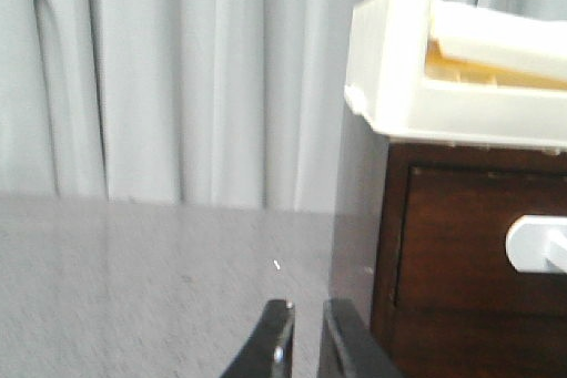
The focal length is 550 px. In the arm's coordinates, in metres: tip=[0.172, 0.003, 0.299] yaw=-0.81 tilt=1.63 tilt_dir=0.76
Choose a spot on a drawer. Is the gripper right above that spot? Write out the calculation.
Drawer: pixel (462, 211)
Going straight down, the gripper lands: below the image
Gap right in the image ≈ 0.086 m
Gap up in the image ≈ 0.170 m
Image right, in the arm's axes = (cos(yaw), sin(yaw)) = (cos(-0.81), sin(-0.81)) = (0.689, -0.724)
Image up, in the arm's axes = (-sin(yaw), cos(yaw)) = (0.724, 0.689)
Move = gap right × image right + gap up × image up = 0.086 × (0.689, -0.724) + 0.170 × (0.724, 0.689) = (0.182, 0.055) m
Goal = tip + move = (0.172, 0.003) + (0.182, 0.055) = (0.354, 0.058) m
Length of the move = √(0.182² + 0.055²) = 0.190 m
Lined up (within 0.02 m)? 0.190 ≥ 0.02, so no
